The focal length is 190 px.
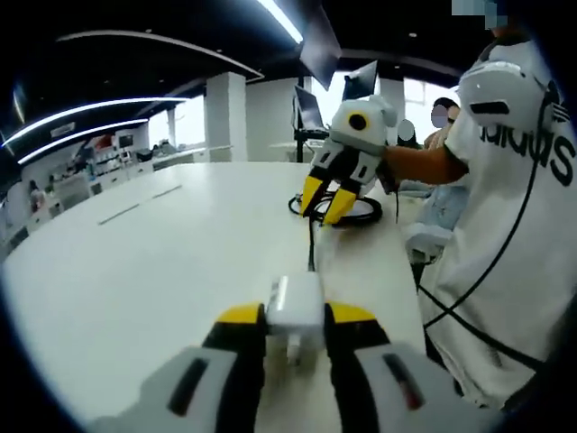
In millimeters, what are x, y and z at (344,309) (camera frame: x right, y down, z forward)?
(31, 54, 98)

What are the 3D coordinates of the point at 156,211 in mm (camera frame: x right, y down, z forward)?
(-299, -9, 343)

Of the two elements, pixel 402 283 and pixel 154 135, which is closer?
pixel 402 283

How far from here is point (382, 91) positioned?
3.561 meters

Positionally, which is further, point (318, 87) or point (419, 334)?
point (318, 87)

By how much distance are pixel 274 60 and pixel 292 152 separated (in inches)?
119.86

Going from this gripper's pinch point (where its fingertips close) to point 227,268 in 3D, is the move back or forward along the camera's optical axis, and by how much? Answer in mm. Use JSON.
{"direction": "forward", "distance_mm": 66}

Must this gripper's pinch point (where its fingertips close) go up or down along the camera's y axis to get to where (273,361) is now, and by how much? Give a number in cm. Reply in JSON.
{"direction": "down", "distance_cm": 4.6}

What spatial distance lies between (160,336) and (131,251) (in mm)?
175

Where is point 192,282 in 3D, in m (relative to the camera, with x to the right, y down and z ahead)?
(-0.101, 0.068, 0.165)

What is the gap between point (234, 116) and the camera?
13.098 feet

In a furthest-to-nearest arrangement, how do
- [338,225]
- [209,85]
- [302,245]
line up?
[209,85] > [338,225] > [302,245]

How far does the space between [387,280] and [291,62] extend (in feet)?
16.425

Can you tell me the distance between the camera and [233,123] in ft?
13.196

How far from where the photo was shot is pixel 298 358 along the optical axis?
86 millimetres

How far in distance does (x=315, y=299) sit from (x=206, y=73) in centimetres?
522.6

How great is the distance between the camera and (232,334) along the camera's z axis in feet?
0.238

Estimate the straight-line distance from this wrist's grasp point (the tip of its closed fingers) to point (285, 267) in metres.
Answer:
0.070

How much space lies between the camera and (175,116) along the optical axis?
500.7 cm

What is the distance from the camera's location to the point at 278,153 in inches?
207.74

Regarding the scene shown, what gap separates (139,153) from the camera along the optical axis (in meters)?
2.363

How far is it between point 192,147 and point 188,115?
3.611 feet

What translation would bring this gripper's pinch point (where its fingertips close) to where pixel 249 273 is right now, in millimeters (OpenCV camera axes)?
(-41, 8, 59)

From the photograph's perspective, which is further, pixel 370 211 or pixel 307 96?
pixel 307 96

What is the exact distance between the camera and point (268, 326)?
0.095m

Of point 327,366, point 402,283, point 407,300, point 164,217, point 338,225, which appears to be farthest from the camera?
point 164,217

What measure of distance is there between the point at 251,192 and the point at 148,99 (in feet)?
18.872
